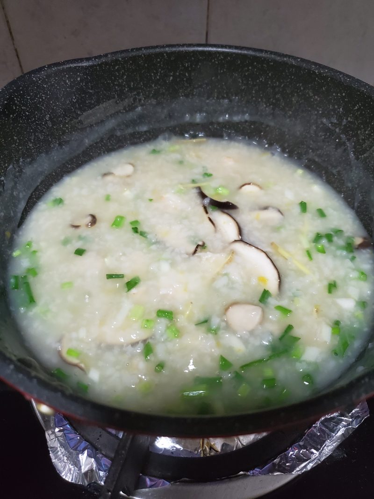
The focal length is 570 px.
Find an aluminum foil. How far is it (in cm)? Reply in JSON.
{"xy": [290, 461], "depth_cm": 36.5}
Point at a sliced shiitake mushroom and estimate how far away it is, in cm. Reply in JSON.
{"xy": [258, 263], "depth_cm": 40.0}
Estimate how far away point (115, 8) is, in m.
0.48
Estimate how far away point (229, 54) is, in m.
0.45
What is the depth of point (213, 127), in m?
0.51
